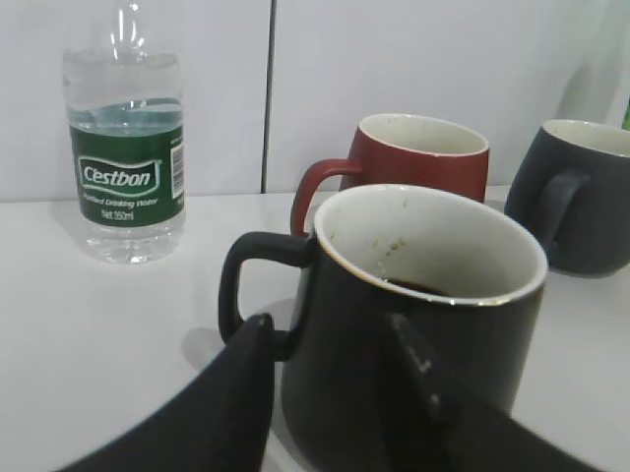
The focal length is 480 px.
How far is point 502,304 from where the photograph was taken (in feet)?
0.466

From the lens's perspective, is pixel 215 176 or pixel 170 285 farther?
pixel 215 176

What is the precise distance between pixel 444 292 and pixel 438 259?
1.6 cm

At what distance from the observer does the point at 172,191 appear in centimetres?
27.9

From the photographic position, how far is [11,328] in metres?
0.229

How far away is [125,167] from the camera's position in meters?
0.256

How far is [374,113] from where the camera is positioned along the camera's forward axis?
390 mm

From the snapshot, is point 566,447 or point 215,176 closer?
point 566,447

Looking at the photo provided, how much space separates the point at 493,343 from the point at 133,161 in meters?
0.197

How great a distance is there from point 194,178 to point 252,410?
29.9 cm

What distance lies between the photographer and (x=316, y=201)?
388mm

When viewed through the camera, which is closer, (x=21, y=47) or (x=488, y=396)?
(x=488, y=396)

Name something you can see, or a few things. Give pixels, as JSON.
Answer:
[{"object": "cup", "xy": [434, 296]}]

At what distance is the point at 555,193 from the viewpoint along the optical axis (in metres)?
0.285

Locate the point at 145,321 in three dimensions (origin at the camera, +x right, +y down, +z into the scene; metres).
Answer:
(-0.085, 0.051, 0.242)

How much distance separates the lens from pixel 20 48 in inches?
11.71

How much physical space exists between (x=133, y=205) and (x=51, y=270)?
6.0 centimetres

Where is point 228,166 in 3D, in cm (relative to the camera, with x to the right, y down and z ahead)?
(-6.7, -4.1, 37.3)
